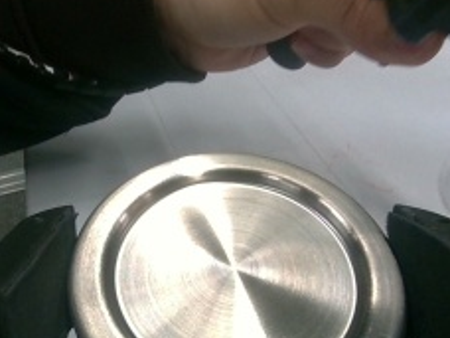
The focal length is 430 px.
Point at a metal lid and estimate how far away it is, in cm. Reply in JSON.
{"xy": [237, 289], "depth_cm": 7.8}
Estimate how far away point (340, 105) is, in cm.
33.6
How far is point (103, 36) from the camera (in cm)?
19.7
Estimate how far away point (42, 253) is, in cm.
7.4
